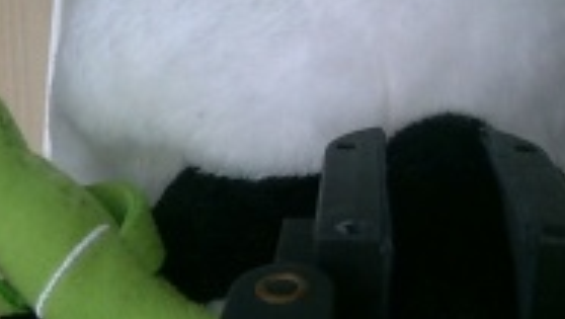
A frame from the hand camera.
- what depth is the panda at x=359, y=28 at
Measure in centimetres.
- Maybe 11.5cm.
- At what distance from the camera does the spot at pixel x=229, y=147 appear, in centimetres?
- Somewhere near 11.9cm.
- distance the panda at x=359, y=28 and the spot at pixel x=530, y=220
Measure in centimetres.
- 5.1cm
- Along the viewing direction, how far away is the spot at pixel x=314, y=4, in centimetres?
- The spot at pixel x=314, y=4 sits about 11.7cm away.
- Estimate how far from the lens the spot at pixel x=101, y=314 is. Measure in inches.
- The camera is 3.8in from the spot at pixel x=101, y=314.
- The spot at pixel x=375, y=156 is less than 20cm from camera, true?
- yes
